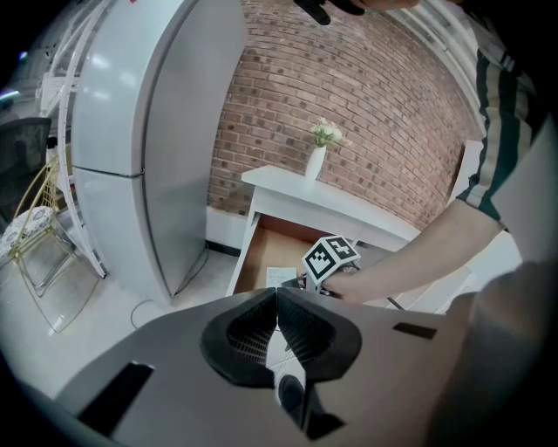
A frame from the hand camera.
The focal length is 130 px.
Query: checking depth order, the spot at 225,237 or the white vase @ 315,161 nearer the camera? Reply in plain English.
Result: Looking at the spot at 225,237 and the white vase @ 315,161, the camera sits closer to the white vase @ 315,161.
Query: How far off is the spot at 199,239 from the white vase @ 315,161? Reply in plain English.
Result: Going straight from the white vase @ 315,161 to the spot at 199,239 covers 36.1 inches.
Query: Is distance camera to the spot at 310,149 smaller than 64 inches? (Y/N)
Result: Y.
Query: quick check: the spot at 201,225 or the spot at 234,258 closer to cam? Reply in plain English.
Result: Of the spot at 201,225 and the spot at 234,258, the shallower in depth is the spot at 201,225.
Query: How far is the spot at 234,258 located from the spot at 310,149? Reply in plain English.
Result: Straight-line distance, the spot at 234,258 to the spot at 310,149: 38.7 inches.
